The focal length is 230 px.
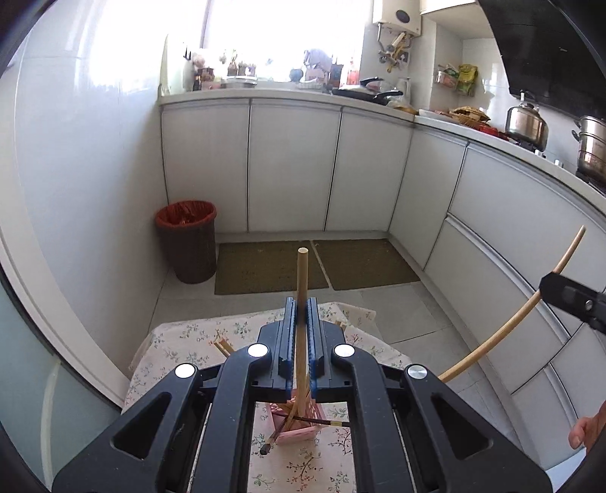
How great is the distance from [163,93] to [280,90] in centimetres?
51.3

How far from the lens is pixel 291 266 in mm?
1123

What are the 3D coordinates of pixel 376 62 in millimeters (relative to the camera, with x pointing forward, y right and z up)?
(1198, 517, 1314)

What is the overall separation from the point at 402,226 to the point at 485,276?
59.9 centimetres

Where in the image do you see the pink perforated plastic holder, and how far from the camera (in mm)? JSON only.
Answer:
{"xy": [299, 426], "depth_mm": 255}

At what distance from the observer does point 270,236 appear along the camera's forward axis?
123.0cm

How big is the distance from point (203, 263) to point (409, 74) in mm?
1828

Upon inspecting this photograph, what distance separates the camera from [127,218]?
59.7 cm

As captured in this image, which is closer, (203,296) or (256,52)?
(203,296)

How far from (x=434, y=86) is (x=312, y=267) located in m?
1.401

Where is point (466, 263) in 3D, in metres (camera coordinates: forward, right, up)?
(0.762, 0.651, -0.060)

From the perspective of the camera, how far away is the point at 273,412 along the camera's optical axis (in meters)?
0.277

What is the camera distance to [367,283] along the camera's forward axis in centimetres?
106.7

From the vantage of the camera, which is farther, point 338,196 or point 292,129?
point 338,196

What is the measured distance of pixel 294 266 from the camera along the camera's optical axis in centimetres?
111.7

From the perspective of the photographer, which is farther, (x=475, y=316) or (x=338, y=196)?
(x=338, y=196)

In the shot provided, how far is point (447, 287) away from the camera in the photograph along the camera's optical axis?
0.874 meters

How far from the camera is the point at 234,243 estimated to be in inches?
48.43
